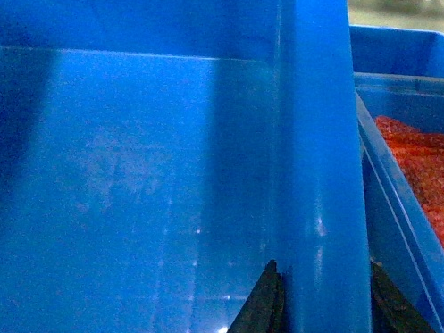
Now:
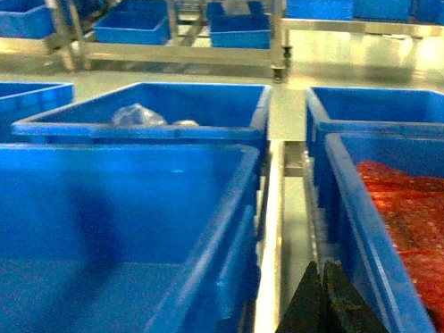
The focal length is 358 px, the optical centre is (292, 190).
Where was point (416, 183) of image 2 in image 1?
[427, 139]
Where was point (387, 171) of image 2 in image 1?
[400, 127]
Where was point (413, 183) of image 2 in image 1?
[424, 139]
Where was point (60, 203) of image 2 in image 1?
hidden
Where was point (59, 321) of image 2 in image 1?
hidden
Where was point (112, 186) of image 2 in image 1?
hidden
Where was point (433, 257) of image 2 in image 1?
out of view
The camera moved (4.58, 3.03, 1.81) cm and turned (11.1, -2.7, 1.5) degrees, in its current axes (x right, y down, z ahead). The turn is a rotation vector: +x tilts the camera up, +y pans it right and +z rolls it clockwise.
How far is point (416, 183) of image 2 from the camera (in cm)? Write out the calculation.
Match in image 1: (427, 139)
Lens distortion: small
With the camera's turn undone = (427, 139) rotated by (-11.1, 2.7, -1.5) degrees = (445, 205)
Shift in x = 445 − 416 = 29 px
Pixels from centre = 445 − 292 = 153 px
Depth = (focal length × move right − pixels from centre × move ahead) / shift = (358 × 4.58 − 153 × 1.81) / 29 = (1639.64 − 276.93) / 29 = 1362.71 / 29 = 47.0 cm
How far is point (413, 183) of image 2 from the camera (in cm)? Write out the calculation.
Match in image 1: (424, 139)
Lens distortion: small
With the camera's turn undone = (424, 139) rotated by (-11.1, 2.7, -1.5) degrees = (442, 205)
Shift in x = 442 − 413 = 29 px
Pixels from centre = 442 − 292 = 150 px
Depth = (focal length × move right − pixels from centre × move ahead) / shift = (358 × 4.58 − 150 × 1.81) / 29 = (1639.64 − 271.5) / 29 = 1368.14 / 29 = 47.2 cm
